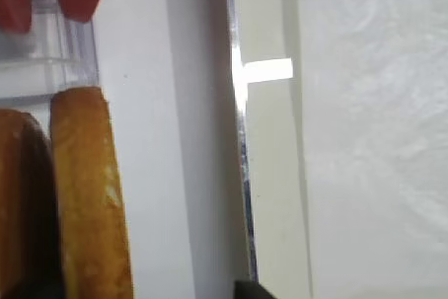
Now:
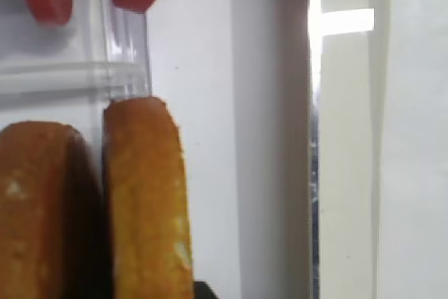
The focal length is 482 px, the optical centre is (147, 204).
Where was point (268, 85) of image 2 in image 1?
[204, 89]
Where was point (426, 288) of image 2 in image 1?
[354, 263]
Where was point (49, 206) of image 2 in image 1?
[8, 164]
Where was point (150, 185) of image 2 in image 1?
[88, 140]
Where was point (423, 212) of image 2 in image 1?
[345, 195]
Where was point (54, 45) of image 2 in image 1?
[17, 60]
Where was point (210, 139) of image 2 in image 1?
[157, 137]
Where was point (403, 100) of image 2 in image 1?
[318, 98]
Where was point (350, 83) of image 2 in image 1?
[273, 85]
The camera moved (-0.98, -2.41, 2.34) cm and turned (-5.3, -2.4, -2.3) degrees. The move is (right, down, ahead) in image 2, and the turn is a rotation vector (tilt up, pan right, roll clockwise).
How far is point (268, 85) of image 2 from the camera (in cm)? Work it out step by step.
Match in image 1: (204, 89)
Lens distortion: small
With the camera's turn undone = (204, 89) rotated by (5.3, 2.4, 2.3) degrees = (232, 43)
Shift in y = 43 - 85 = -42 px
Pixels from centre = 43 - 204 = -161 px
Depth = (focal length * move down - pixels from centre * move ahead) / shift = (482 * (-2.41) - (-161) * 2.34) / (-42) = (-1161.62 - (-376.74)) / (-42) = -784.88 / (-42) = 18.7 cm
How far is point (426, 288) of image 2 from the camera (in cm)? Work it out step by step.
Match in image 1: (354, 263)
Lens distortion: small
With the camera's turn undone = (354, 263) rotated by (5.3, 2.4, 2.3) degrees = (375, 228)
Shift in y = 228 - 288 = -60 px
Pixels from centre = 228 - 204 = 24 px
Depth = (focal length * move down - pixels from centre * move ahead) / shift = (482 * (-2.41) - 24 * 2.34) / (-60) = (-1161.62 - 56.16) / (-60) = -1217.78 / (-60) = 20.3 cm
